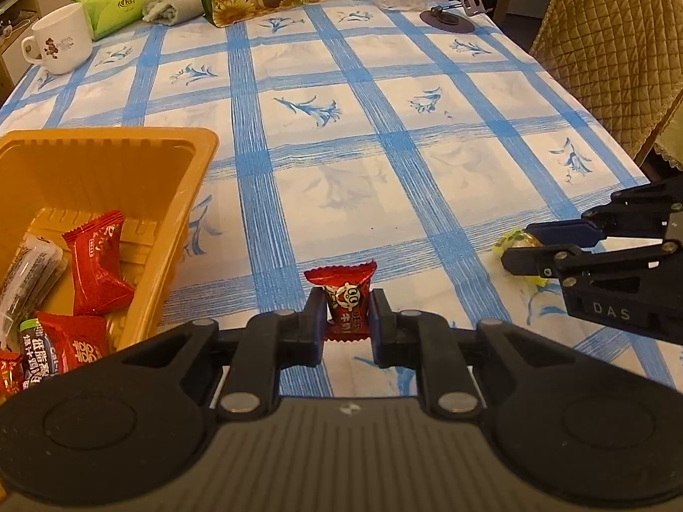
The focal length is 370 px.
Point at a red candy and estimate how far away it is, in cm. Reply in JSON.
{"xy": [346, 285], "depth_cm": 14.6}
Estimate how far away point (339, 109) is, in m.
0.34
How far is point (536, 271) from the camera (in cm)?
20.1
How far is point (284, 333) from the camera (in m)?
0.09
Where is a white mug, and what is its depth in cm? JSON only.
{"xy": [61, 40], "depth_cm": 34.5}
